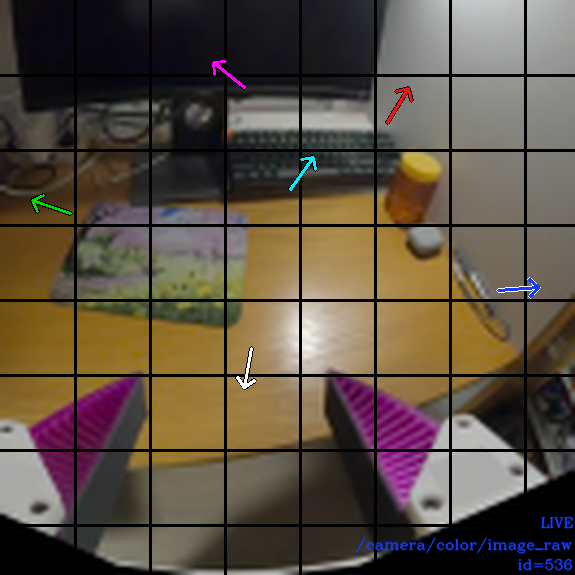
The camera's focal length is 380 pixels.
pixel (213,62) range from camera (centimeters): 45.5
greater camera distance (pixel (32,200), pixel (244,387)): pixel (32,200)
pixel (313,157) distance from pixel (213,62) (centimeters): 26.2
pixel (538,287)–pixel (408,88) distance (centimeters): 44.8
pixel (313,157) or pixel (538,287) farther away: pixel (313,157)
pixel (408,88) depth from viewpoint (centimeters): 64.6
